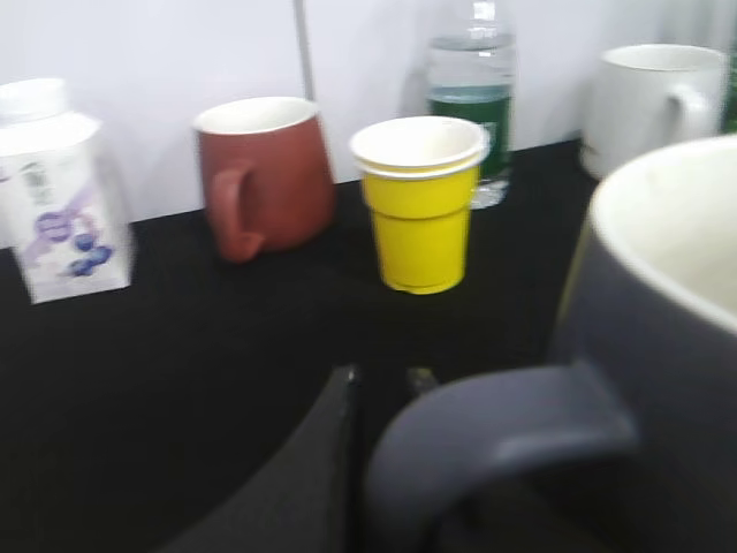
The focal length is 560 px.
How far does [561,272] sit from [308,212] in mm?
160

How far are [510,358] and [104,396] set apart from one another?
19.0 centimetres

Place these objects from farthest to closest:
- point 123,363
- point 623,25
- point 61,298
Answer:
point 623,25 → point 61,298 → point 123,363

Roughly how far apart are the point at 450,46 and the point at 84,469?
312mm

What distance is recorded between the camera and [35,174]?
1.023ft

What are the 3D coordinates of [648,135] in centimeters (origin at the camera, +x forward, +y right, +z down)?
(38.8, 19.0, -8.3)

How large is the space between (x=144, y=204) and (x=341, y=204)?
0.148m

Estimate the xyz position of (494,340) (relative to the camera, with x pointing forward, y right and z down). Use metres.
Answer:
(0.278, 0.062, 0.041)

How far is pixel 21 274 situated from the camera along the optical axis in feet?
1.225

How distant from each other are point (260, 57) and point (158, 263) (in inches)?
6.41

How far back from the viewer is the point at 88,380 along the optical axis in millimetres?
278

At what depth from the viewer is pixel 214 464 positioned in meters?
0.226

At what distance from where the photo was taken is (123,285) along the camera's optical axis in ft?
1.152

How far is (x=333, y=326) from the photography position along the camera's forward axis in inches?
11.71

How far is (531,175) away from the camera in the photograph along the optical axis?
1.466ft

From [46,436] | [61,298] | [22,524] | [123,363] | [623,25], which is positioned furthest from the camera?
[623,25]

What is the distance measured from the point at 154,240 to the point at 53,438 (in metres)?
0.181

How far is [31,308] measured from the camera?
33.8 cm

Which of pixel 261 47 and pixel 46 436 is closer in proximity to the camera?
pixel 46 436

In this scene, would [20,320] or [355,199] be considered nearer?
[20,320]

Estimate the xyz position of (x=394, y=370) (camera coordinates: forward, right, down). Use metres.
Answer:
(0.265, 0.012, 0.053)

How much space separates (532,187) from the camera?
42.8cm

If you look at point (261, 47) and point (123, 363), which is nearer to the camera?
point (123, 363)
